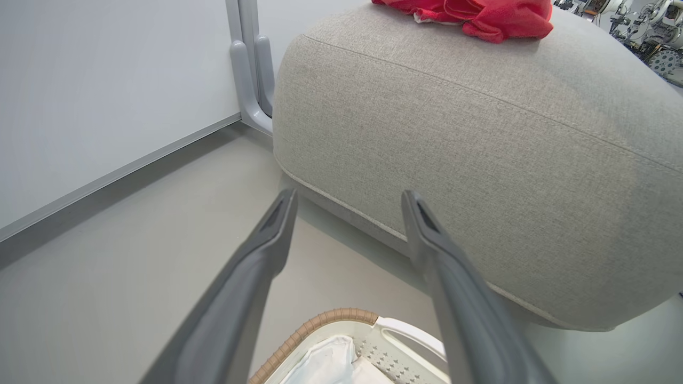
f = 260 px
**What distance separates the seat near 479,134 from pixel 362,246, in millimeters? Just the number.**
298

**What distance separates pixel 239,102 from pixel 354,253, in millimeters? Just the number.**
439

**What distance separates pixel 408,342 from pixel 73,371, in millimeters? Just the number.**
415

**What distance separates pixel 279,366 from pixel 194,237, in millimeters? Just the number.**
319

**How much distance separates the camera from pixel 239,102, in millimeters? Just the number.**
611

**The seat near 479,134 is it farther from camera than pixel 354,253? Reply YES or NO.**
NO

